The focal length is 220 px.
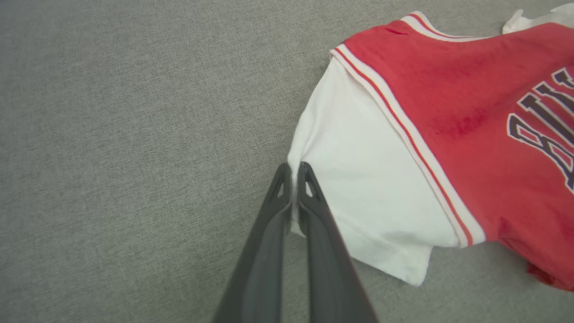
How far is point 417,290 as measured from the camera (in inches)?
5.47

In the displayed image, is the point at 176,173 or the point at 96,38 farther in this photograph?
the point at 96,38

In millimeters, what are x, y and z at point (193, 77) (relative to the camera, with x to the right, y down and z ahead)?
(-69, -58, 164)

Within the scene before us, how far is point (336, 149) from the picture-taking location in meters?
0.146

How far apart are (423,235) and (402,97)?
0.098 m

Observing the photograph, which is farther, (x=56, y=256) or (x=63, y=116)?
(x=63, y=116)

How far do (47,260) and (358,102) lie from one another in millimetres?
223

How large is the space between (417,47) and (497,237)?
0.151 metres

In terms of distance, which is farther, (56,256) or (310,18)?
(310,18)

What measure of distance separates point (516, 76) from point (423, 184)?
12.3 centimetres

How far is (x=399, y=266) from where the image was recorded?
0.460 ft

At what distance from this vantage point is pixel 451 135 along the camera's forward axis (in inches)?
6.34

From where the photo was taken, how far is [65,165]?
5.45 inches

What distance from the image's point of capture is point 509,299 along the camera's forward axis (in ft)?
0.478

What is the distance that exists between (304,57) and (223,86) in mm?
69

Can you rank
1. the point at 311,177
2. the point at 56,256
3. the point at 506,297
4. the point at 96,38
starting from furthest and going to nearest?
1. the point at 96,38
2. the point at 506,297
3. the point at 56,256
4. the point at 311,177

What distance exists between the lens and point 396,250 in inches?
5.57

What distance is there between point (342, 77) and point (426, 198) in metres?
0.104

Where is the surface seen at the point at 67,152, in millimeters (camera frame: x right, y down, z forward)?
(-146, -1, 141)

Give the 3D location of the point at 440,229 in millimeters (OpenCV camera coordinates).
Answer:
(101, 50, 141)

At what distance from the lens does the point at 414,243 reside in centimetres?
14.3

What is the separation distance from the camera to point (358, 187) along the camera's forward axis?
0.144m

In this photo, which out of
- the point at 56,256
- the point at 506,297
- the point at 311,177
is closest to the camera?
the point at 311,177
